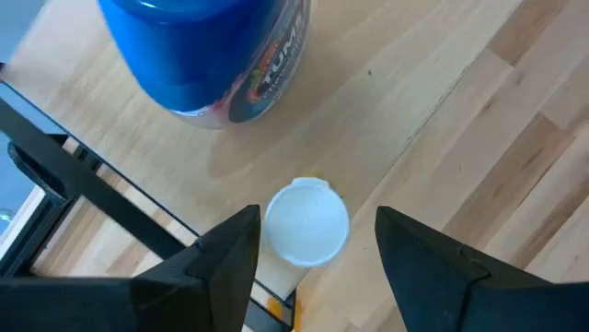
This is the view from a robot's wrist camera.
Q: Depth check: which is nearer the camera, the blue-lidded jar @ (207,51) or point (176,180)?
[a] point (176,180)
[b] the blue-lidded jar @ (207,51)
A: b
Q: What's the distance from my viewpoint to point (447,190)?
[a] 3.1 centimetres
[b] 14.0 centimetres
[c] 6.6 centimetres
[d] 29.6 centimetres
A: d
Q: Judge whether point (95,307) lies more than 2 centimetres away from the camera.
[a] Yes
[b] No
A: a
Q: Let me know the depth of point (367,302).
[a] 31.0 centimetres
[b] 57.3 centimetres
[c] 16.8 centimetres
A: a
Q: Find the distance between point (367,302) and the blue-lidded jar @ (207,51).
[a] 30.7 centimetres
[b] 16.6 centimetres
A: a
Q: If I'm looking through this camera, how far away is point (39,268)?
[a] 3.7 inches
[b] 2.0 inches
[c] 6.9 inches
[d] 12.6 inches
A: d
